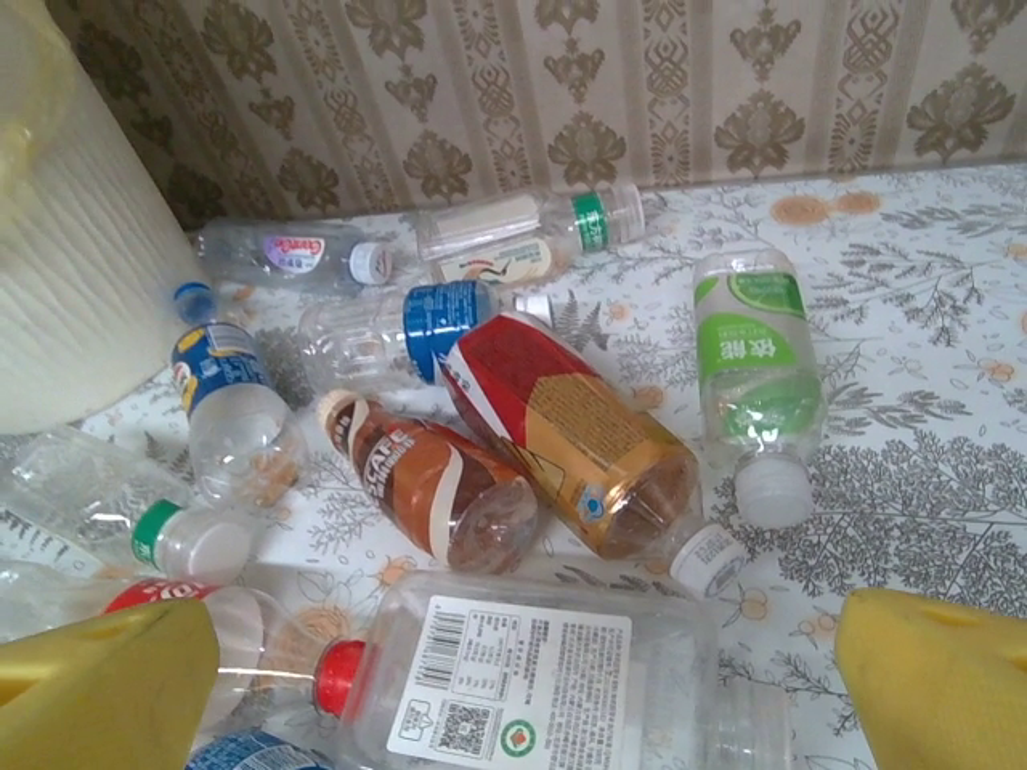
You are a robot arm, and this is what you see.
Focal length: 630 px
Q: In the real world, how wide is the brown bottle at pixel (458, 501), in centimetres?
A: I'd estimate 5.2 centimetres.
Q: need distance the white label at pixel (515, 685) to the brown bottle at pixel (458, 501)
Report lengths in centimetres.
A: Roughly 8.1 centimetres in a straight line.
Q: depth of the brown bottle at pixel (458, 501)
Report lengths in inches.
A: Estimated at 11.0 inches.
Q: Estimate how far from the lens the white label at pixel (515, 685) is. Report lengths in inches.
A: 9.2 inches from the camera.
